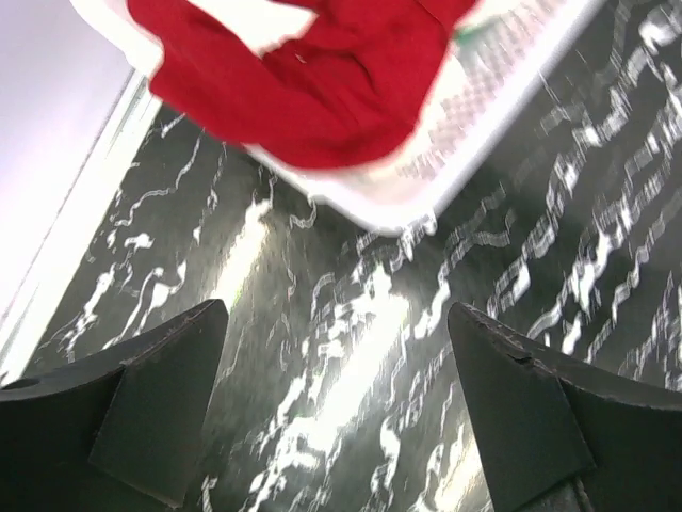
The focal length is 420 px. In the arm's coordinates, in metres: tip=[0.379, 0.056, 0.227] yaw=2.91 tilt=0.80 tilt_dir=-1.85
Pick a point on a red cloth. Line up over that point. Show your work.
Red cloth: at (333, 100)
Spot straight below the gripper: (328, 266)
Offset right in the picture ≈ 0.001 m
Offset up in the picture ≈ 0.110 m
Picture right, in the arm's axes = (cos(yaw), sin(yaw)) = (cos(2.91), sin(2.91)) = (-0.973, 0.230)
Picture up, in the arm's axes = (-sin(yaw), cos(yaw)) = (-0.230, -0.973)
Move = offset right * picture right + offset up * picture up = 0.001 * (-0.973, 0.230) + 0.110 * (-0.230, -0.973) = (-0.026, -0.107) m
New position = tip + move = (0.379, 0.056) + (-0.026, -0.107) = (0.353, -0.051) m
Distance to move = sqrt((-0.026)^2 + (-0.107)^2) = 0.110 m
Already lined up (within 0.02 m)? 0.110 >= 0.02, so no
